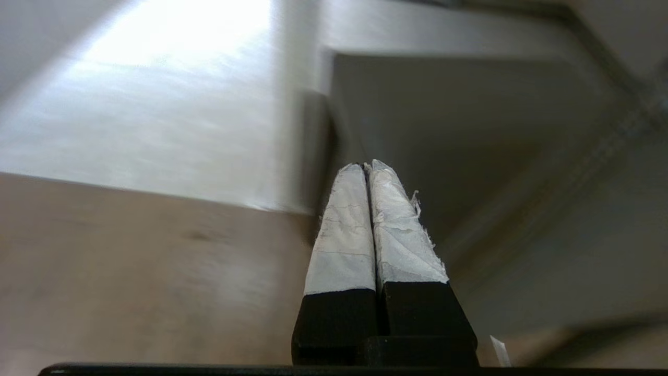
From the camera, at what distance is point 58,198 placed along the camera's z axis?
965 millimetres

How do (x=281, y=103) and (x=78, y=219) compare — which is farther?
(x=281, y=103)

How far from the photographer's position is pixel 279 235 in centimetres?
97.3

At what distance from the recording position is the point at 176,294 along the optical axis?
0.83 metres

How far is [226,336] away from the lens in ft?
2.58

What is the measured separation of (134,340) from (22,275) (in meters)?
0.34

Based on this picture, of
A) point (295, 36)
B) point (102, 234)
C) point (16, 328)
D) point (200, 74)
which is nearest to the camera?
point (16, 328)

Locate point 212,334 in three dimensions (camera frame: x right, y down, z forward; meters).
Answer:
(-0.281, 0.329, 0.785)

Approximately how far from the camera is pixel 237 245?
935mm

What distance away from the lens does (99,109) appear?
120.8 centimetres

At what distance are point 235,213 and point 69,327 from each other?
18.08 inches

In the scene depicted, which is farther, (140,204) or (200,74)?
(200,74)

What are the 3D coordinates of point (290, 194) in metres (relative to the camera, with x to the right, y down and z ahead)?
(-0.136, 0.006, 1.067)

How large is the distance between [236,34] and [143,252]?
118.9 cm

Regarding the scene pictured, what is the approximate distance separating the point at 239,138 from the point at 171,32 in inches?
32.12

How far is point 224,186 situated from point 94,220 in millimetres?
359

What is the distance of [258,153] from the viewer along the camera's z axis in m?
1.16

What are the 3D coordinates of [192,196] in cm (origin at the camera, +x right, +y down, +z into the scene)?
(-42.4, 1.2, 101.8)

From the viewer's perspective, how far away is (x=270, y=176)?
1103mm

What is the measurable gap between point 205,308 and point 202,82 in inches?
37.12

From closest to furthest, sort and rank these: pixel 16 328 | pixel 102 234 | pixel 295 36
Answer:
pixel 16 328
pixel 102 234
pixel 295 36

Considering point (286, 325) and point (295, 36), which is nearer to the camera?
point (286, 325)

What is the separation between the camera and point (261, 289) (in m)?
0.87
